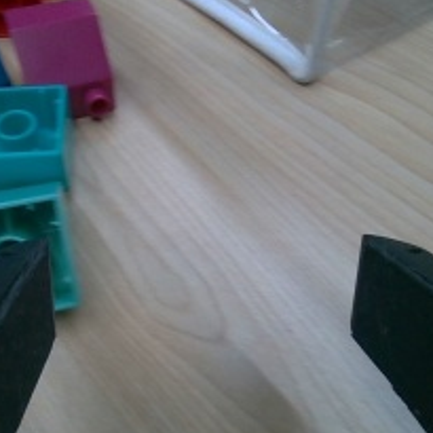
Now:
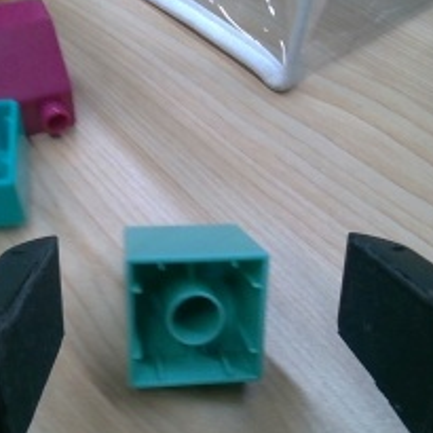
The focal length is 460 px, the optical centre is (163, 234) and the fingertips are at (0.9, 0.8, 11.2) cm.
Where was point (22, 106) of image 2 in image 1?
[69, 91]
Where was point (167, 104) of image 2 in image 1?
[199, 94]
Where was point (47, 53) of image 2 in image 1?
[92, 46]
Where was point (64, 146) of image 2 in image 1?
[104, 129]
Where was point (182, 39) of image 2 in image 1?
[214, 35]
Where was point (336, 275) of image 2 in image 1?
[350, 262]
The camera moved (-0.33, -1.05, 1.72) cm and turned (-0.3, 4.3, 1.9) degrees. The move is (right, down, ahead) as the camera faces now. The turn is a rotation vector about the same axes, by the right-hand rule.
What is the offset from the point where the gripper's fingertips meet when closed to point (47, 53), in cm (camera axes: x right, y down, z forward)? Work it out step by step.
In image 1: (92, 46)
Lens distortion: small
With the camera's turn undone = (92, 46) rotated by (0.3, -4.3, -1.9) degrees = (50, 43)
Parallax in y = 43 - 53 = -10 px
Pixels from centre = 43 - 234 = -191 px
Depth = (focal length × move down - pixels from centre × move ahead) / parallax = (460 × (-1.05) - (-191) × 1.72) / (-10) = (-483 - (-328.52)) / (-10) = -154.48 / (-10) = 15.4 cm
Right of the camera = (x - centre x) × depth / focal length = (47 - 163) × 15.4 / 460 = -3.9 cm
Down from the camera = (y - centre y) × depth / focal length = (53 - 234) × 15.4 / 460 = -6.1 cm
From the fingertips = (right, down, depth) - fingertips = (-3.9, -6.1, 15.4) - (0.9, 0.8, 11.2) = (-4.8, -6.9, 4.2) cm
Between the fingers? no
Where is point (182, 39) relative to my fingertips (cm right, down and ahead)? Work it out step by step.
In image 1: (214, 35)
Lens distortion: small
With the camera's turn undone = (214, 35) rotated by (0.3, -4.3, -1.9) degrees = (173, 32)
Parallax in x = 173 - 182 = -9 px, too small to triangulate
Depth by eye ≈ 19.3 cm
Right of the camera = (x - centre x) × depth / focal length = (182 - 163) × 19.3 / 460 = 0.8 cm
Down from the camera = (y - centre y) × depth / focal length = (39 - 234) × 19.3 / 460 = -8.2 cm
From the fingertips = (right, down, depth) - fingertips = (0.8, -8.2, 19.3) - (0.9, 0.8, 11.2) = (-0.1, -9.0, 8.1) cm
Between the fingers? no
